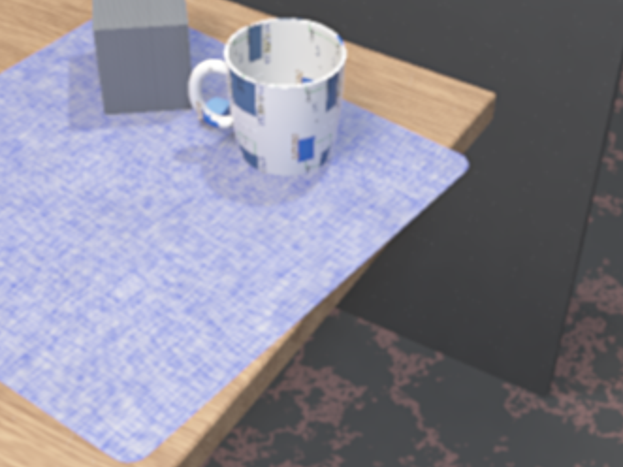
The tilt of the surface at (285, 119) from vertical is 3°.
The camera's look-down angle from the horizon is 42°.
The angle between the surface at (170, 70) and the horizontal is 90°.
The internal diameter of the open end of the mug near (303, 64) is 0.09 metres.
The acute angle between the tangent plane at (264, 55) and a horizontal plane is 87°.
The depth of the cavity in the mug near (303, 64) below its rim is 0.08 metres.
